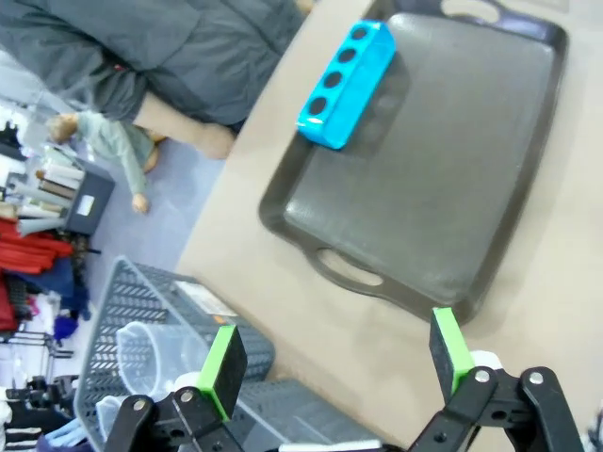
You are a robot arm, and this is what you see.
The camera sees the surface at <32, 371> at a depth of 2.664 metres.
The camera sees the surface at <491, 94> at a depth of 0.336 metres.
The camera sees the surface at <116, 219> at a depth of 2.334 metres.
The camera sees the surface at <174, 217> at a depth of 1.958 metres.
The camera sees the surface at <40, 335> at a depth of 2.440 metres.
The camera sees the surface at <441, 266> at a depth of 0.333 metres.
